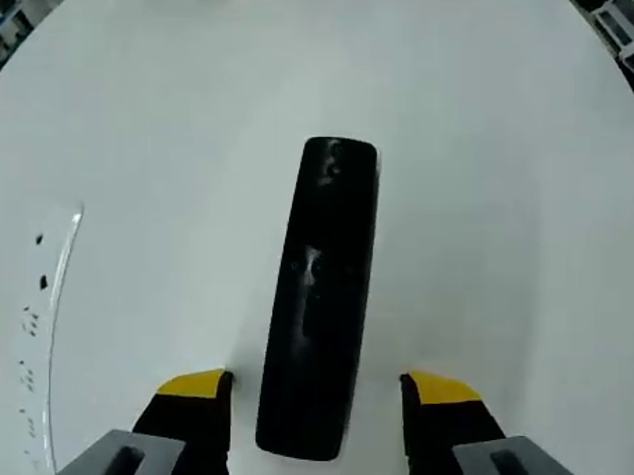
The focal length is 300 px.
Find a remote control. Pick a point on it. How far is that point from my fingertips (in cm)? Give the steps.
Where the fingertips would meet: pixel (315, 340), depth ~ 12.4 cm
Remote control: pixel (320, 287), depth ~ 12.2 cm
Ahead = object depth - fingertip depth = 12.2 - 12.4 = -0.2 cm
Right of the fingertips ~ 0.2 cm
Down from the fingertips ~ -2.5 cm
Straight-line distance = sqrt(ahead**2 + right**2 + down**2) = sqrt((-0.2)**2 + 0.2**2 + (-2.5)**2) = 2.5 cm
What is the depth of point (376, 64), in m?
0.184
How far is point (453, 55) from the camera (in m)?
0.192
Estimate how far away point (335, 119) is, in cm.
16.8
